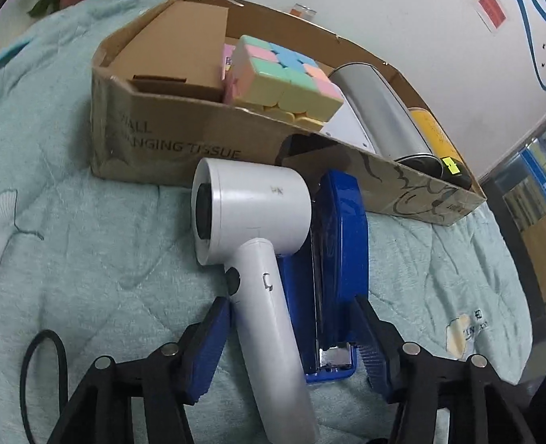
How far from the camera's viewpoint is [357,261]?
14.0 centimetres

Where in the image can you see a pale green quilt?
[70, 278]

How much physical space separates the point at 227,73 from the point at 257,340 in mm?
160

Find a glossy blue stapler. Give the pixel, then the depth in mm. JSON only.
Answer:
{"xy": [334, 274], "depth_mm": 136}

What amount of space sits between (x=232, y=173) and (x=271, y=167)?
2.9cm

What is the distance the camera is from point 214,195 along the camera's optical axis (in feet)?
0.378

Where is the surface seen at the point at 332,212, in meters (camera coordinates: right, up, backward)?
(0.037, 0.006, -0.150)

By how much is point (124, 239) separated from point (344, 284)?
0.138 metres

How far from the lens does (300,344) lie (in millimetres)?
136

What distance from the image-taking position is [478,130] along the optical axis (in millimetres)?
1336

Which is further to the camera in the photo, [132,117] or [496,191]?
[496,191]

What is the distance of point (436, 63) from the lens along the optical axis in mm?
892

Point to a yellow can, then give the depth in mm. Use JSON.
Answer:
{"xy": [434, 134], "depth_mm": 236}

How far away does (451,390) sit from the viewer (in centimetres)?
5.3

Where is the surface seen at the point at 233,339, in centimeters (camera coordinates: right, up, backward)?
(-2.4, -6.8, -13.1)

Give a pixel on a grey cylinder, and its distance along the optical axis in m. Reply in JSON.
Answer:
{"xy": [382, 114], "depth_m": 0.210}

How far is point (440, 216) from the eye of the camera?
27.8 centimetres

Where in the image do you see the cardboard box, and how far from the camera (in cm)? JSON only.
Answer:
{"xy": [178, 134], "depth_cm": 12.8}

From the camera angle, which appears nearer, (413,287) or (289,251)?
(289,251)

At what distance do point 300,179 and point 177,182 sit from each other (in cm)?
8.8

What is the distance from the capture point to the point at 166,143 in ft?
0.433

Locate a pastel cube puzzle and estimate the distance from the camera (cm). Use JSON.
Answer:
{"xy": [286, 78], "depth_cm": 11.4}
